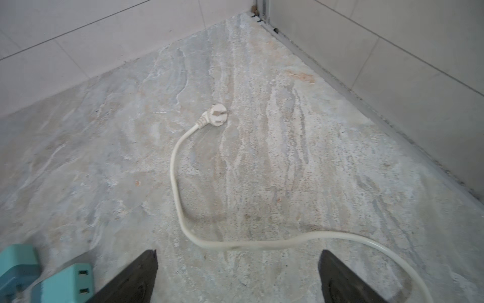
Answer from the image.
[request] What does the white corded plug located at <214, 116> measure lengthwise, in cm?
[reply] About 4.8 cm.
[request] Give me the range from the camera to the teal plug located at <69, 286>. Use cm.
[reply] About 18.0 cm.
[request] Give the depth of the white corded plug located at <214, 116> relative to the camera. Use cm.
[reply] About 26.0 cm.
